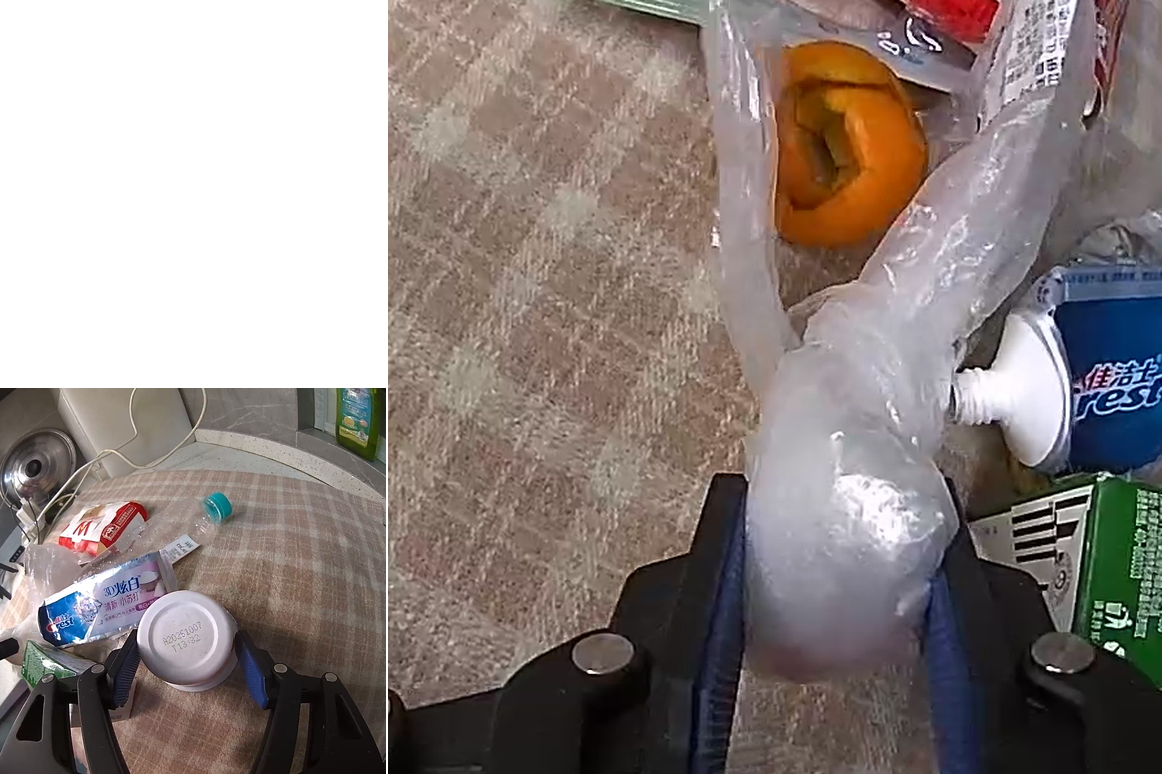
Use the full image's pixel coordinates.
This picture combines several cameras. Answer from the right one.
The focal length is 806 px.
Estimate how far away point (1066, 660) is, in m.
0.074
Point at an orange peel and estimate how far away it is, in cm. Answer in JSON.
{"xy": [845, 142], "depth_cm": 18.7}
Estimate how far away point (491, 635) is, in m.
0.138
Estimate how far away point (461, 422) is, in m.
0.155
